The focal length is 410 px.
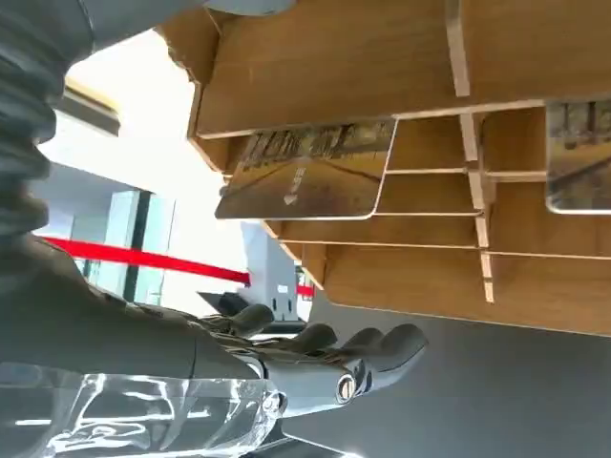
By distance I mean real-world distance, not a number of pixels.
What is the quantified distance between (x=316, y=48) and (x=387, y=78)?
0.099 ft

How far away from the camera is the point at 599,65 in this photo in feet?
0.30

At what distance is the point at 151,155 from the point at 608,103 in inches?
16.82

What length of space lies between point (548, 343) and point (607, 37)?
20.4 cm

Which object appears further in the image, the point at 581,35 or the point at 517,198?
the point at 517,198

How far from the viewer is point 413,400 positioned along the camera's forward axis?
0.27 meters

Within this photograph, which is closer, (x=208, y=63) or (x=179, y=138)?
(x=208, y=63)

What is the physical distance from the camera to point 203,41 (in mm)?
156

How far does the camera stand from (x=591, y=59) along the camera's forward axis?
0.09 metres

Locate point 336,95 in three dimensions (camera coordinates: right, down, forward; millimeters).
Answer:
(10, -41, 127)

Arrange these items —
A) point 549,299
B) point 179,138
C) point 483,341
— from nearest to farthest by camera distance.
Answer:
1. point 549,299
2. point 483,341
3. point 179,138

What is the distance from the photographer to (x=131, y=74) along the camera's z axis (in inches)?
10.88

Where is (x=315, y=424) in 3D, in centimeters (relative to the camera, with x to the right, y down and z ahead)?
(0.8, 14.2, 29.9)

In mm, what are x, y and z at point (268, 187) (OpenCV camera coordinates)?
(-11, -12, 124)

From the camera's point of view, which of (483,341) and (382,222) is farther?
(483,341)

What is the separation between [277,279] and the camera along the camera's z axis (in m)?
1.64

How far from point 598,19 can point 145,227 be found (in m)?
3.88

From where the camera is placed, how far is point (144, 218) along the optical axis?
3718 millimetres

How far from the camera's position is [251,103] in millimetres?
144

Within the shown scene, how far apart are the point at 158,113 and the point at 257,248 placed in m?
1.34

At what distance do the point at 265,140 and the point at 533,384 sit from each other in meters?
0.22

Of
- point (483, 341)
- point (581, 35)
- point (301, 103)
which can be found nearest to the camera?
point (581, 35)

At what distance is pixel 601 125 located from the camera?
8.9 centimetres
